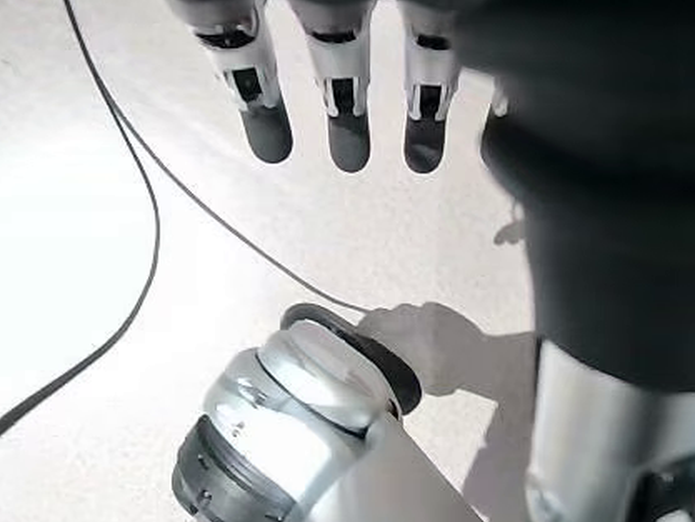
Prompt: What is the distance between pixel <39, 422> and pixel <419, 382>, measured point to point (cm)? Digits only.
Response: 42.7

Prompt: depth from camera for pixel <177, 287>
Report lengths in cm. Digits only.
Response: 59.7

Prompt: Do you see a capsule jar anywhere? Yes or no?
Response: no

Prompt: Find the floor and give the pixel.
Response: <4, 232>

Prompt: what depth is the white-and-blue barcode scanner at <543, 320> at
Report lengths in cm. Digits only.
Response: white-and-blue barcode scanner not found

